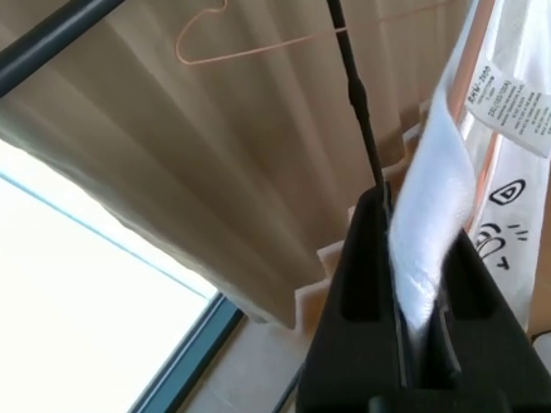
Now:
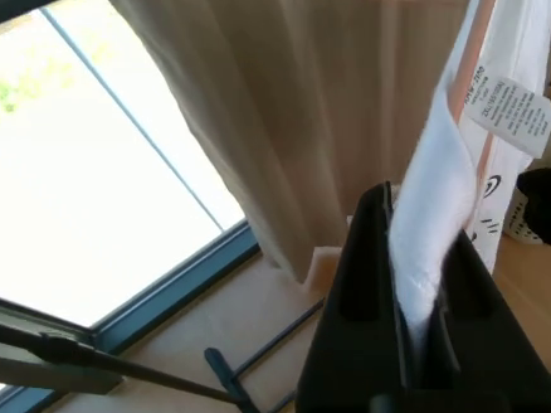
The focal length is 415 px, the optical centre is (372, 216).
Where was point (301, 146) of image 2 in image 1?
[238, 203]
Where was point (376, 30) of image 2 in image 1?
[268, 76]
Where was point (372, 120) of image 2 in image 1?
[300, 155]
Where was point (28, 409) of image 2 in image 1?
out of view
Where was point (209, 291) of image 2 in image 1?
[208, 369]
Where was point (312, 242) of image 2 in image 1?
[290, 287]
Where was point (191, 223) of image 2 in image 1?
[169, 309]
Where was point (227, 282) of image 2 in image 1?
[223, 354]
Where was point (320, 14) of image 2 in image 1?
[207, 80]
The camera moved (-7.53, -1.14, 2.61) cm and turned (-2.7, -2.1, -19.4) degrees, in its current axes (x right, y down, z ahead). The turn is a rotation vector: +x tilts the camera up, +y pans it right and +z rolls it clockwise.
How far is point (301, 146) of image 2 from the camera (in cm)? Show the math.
In image 1: (238, 203)
Lens distortion: small
With the camera's turn undone = (238, 203) rotated by (2.7, 2.1, 19.4) degrees = (269, 143)
Shift in x = 269 - 301 = -32 px
Pixels from centre = 269 - 372 = -103 px
Depth = (focal length · move right - pixels from centre · move ahead) / shift = (415 · (-7.53) - (-103) · 2.61) / (-32) = (-3124.95 - (-268.83)) / (-32) = -2856.12 / (-32) = 89.3 cm
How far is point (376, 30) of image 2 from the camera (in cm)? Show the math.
In image 1: (268, 76)
Lens distortion: small
With the camera's turn undone = (268, 76) rotated by (2.7, 2.1, 19.4) degrees = (338, 31)
Shift in x = 338 - 376 = -38 px
Pixels from centre = 338 - 372 = -34 px
Depth = (focal length · move right - pixels from centre · move ahead) / shift = (415 · (-7.53) - (-34) · 2.61) / (-38) = (-3124.95 - (-88.74)) / (-38) = -3036.21 / (-38) = 79.9 cm
